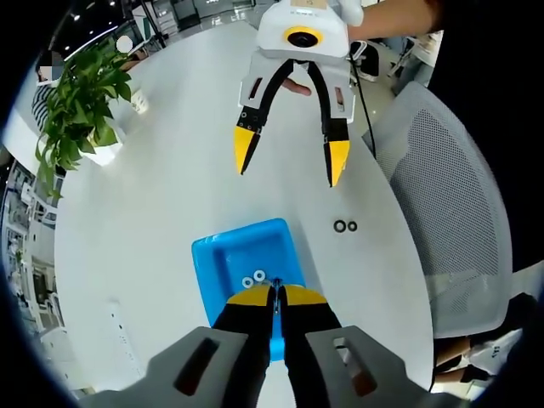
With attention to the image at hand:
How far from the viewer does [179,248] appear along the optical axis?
25.3 centimetres

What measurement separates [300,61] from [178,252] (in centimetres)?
31.0

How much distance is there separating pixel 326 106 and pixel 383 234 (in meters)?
0.203

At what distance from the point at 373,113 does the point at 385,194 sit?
1445mm

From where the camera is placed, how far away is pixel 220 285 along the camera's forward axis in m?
0.223

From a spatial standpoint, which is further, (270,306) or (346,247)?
(346,247)

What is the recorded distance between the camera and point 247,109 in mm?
156

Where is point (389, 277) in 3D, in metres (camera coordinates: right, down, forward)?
(0.172, 0.111, 0.214)

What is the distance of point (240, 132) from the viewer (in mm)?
163

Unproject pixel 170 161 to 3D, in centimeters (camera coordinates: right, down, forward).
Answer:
(-21.6, -8.8, 31.6)

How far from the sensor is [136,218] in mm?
278

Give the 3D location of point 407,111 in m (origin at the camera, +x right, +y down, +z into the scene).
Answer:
(0.222, -0.155, 0.210)

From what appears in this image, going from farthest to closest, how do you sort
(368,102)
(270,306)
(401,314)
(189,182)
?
(368,102) → (189,182) → (401,314) → (270,306)

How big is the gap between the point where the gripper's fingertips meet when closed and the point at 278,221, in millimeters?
97

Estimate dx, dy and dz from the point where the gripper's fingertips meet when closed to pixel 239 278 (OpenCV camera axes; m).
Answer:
(-0.054, 0.045, 0.115)

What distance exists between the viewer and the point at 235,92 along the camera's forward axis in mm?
376

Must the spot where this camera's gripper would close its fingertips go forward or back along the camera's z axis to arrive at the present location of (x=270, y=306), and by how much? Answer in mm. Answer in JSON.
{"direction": "back", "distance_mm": 26}

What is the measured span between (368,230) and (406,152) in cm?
15.8

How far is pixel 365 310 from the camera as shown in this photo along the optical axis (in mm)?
201

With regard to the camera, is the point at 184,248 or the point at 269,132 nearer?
the point at 184,248

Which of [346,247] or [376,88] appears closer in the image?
[346,247]

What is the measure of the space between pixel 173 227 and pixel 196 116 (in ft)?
0.852

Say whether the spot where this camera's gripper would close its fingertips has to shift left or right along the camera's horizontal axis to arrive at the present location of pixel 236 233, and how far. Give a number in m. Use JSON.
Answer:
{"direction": "left", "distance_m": 0.049}

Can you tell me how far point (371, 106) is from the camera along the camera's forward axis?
129.6 cm

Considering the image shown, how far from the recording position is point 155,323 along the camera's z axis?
20.7cm

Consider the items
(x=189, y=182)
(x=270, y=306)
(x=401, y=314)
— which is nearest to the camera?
(x=270, y=306)

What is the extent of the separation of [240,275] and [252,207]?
0.334ft
